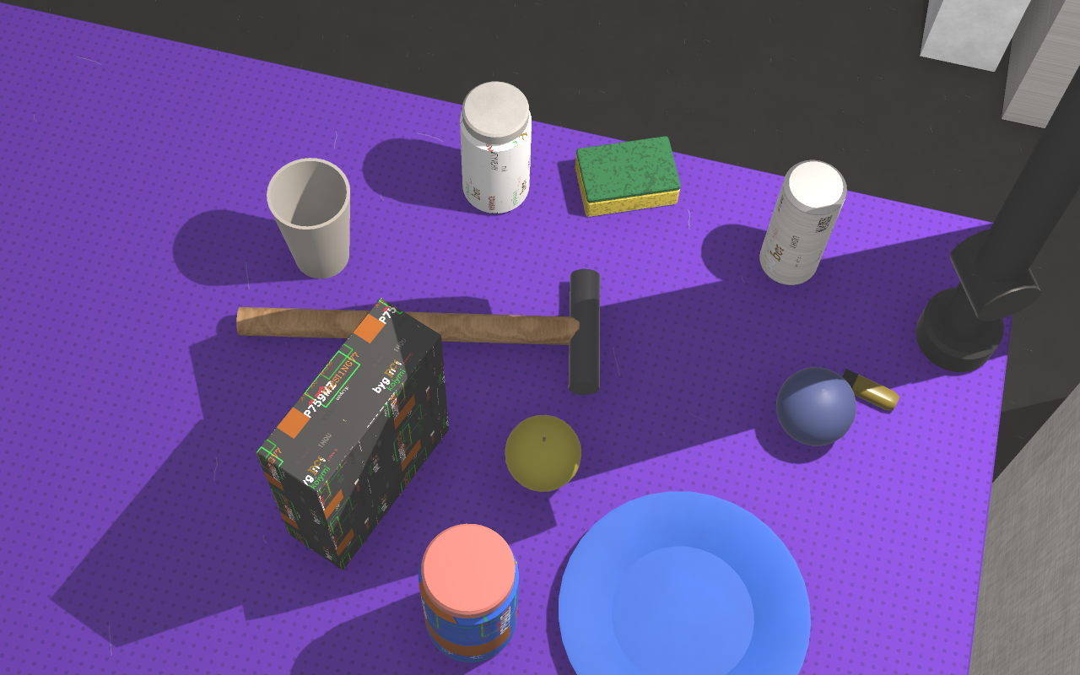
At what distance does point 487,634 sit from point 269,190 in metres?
0.416

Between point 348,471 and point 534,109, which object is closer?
point 348,471

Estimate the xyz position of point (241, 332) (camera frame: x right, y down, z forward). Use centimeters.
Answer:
(-25.9, -0.5, 129.8)

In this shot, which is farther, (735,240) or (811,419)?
(735,240)

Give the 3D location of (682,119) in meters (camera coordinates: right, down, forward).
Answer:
(0.239, -0.366, 2.504)

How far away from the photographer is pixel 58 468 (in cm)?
125.7

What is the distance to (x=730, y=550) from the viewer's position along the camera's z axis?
123.3cm

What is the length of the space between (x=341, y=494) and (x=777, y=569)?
14.48 inches

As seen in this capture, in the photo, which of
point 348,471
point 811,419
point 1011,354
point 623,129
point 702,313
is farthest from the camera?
point 623,129

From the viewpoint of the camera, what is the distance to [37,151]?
1391 mm

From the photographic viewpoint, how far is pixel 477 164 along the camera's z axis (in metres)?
1.299

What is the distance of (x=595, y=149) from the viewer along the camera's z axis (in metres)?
1.369

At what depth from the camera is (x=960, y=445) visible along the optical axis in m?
1.286

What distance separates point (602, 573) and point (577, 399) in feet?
0.524

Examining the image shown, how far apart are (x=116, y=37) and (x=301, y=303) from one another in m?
0.349

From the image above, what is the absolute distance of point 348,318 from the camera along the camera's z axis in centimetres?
129.6

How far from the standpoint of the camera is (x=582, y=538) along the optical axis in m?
1.224

